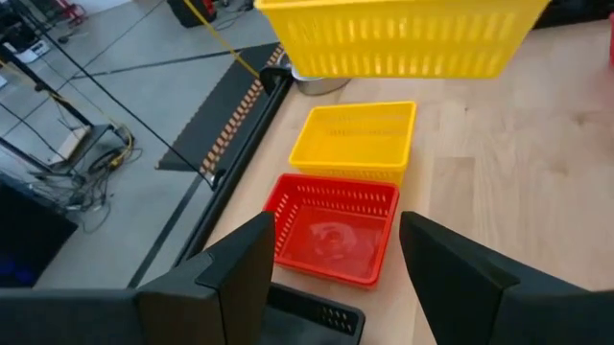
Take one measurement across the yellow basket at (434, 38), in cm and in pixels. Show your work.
Real span ≈ 13.2 cm
Opposite edges: (279, 38), (522, 38)
Span in pixels = 522 - 279 = 243 px
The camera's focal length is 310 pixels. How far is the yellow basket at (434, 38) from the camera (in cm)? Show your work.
Depth = focal length · real span / span in pixels = 310 · 13.2 / 243 = 16.8 cm
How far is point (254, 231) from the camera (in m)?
0.087
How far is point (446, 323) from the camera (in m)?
0.077
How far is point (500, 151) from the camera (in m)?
0.386
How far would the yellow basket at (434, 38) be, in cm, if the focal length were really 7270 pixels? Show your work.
Depth = focal length · real span / span in pixels = 7270 · 13.2 / 243 = 394.9 cm
